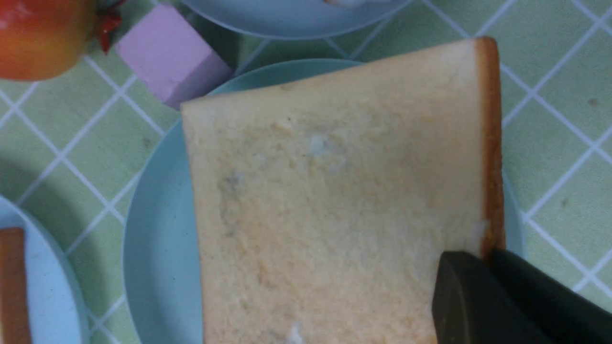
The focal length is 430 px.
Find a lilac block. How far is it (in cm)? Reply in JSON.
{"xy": [169, 58], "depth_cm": 19.5}
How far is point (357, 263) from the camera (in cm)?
11.7
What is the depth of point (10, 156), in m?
0.255
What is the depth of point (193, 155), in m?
0.138
